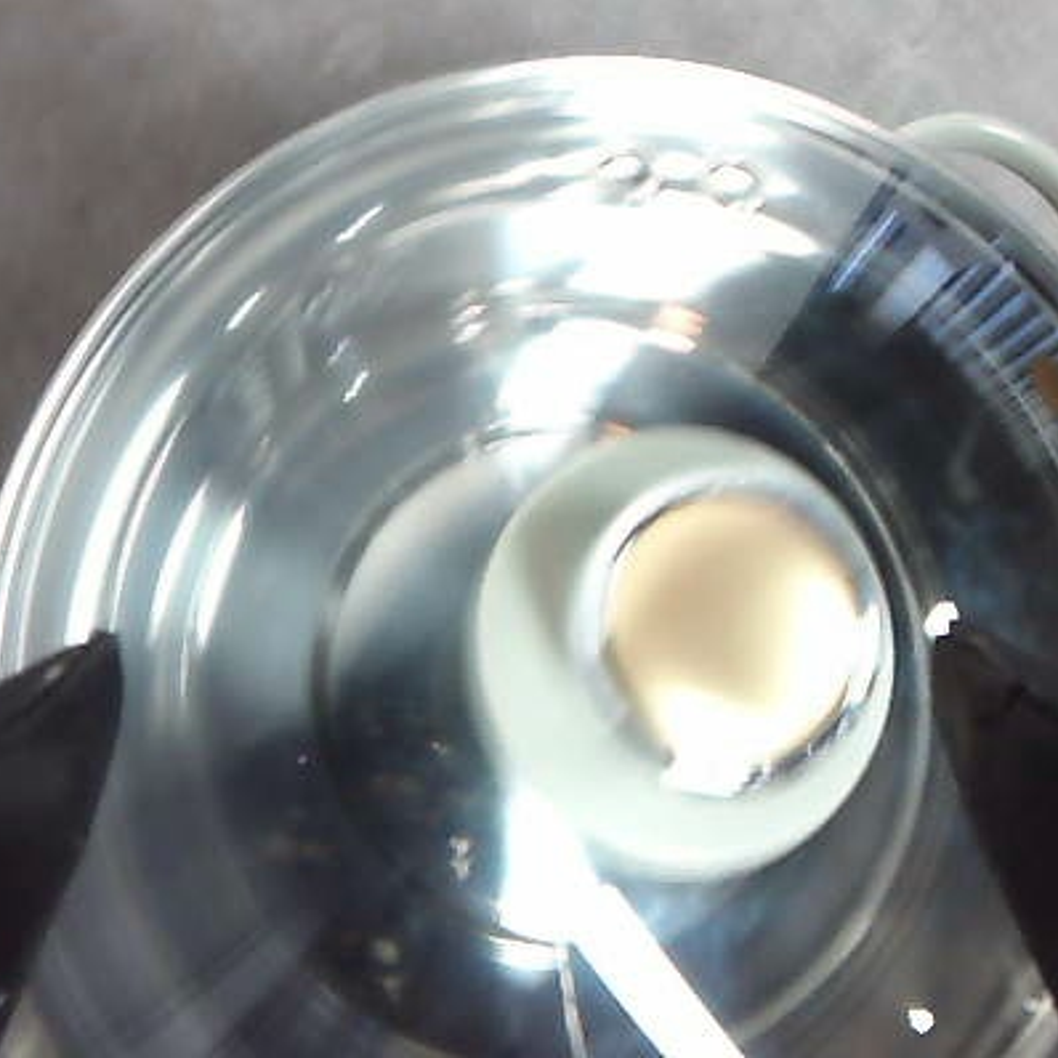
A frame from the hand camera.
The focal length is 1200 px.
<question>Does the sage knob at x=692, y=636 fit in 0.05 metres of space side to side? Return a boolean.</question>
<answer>False</answer>
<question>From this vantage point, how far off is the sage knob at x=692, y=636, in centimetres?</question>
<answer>17.8 centimetres.</answer>
